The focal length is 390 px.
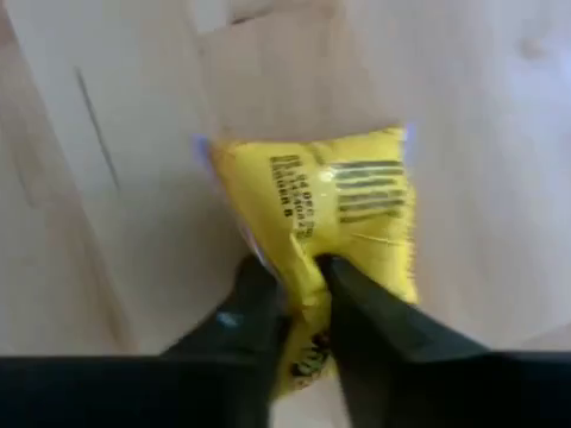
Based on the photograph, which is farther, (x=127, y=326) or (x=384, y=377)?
(x=127, y=326)

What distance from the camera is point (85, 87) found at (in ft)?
0.32

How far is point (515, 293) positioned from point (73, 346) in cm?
12.8

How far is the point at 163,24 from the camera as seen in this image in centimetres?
10.0

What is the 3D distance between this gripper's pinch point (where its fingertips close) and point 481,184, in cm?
5.8

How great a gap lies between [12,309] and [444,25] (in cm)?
14.2

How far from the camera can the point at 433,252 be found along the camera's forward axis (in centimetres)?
11.5

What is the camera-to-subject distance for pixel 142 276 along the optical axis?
10.2 cm

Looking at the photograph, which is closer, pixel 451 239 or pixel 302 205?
pixel 302 205

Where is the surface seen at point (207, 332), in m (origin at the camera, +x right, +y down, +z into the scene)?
(-0.013, 0.020, 0.065)

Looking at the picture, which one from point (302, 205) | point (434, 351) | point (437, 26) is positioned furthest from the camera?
point (437, 26)

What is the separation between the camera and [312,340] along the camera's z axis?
0.296ft

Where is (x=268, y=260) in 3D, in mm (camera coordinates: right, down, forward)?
(-4, 11, 91)

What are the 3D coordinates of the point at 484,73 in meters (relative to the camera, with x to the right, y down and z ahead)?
(0.058, -0.041, 0.115)

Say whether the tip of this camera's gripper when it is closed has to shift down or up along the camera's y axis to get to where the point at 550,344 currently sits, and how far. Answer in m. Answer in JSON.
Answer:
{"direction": "down", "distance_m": 0.023}

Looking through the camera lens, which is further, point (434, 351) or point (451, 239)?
point (451, 239)

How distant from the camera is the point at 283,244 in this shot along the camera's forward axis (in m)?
0.09

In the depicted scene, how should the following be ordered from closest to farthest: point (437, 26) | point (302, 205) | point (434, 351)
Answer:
point (434, 351) → point (302, 205) → point (437, 26)

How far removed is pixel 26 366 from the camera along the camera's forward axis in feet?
0.11

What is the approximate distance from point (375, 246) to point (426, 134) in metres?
0.04

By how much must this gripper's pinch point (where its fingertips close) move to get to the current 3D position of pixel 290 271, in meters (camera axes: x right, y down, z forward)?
(-0.005, -0.005, -0.021)

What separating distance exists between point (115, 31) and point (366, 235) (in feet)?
0.27

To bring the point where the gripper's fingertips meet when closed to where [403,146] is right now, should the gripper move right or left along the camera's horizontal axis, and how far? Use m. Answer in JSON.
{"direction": "right", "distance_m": 0.025}

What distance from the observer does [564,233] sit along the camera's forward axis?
0.12 m

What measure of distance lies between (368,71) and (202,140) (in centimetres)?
5.0

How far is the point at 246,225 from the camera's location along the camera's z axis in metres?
0.09

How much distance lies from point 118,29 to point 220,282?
0.235 feet
